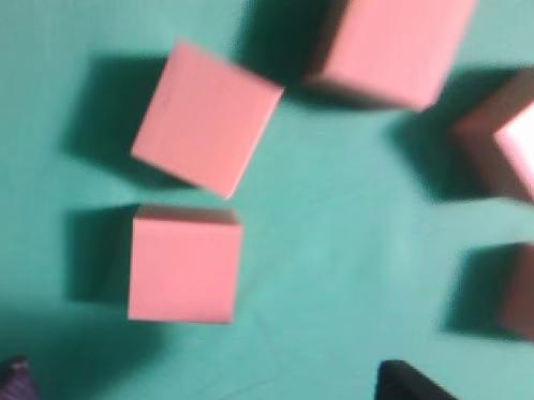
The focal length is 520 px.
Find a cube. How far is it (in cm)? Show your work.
Location: (186, 265)
Edges: (129, 260), (238, 269)
Apparent span = √((238 − 129)² + (269 − 260)²) = 109 px
True span ≈ 3.3 cm
Depth = focal length × true span / apparent span = 520 × 3.3 / 109 = 15.7 cm
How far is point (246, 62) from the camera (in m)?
0.175
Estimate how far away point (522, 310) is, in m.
0.187
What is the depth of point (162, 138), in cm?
15.0
